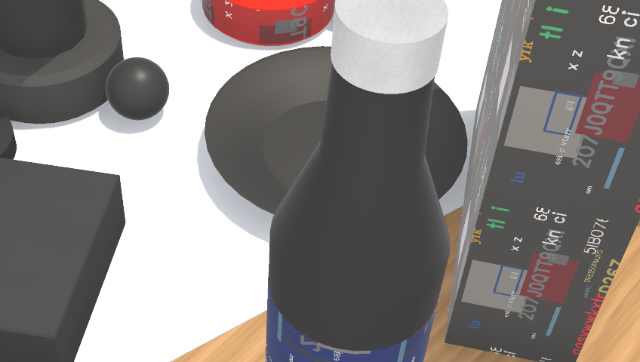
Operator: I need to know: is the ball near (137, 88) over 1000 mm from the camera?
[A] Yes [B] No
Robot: [B]
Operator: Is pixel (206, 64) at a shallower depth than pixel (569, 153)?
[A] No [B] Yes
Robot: [A]
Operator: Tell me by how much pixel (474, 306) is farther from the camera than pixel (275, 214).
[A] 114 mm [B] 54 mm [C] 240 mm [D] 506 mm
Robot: [A]
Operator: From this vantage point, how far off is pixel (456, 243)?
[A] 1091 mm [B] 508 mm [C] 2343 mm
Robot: [B]
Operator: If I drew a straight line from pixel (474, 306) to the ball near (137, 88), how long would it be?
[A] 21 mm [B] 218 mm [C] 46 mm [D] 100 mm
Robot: [B]
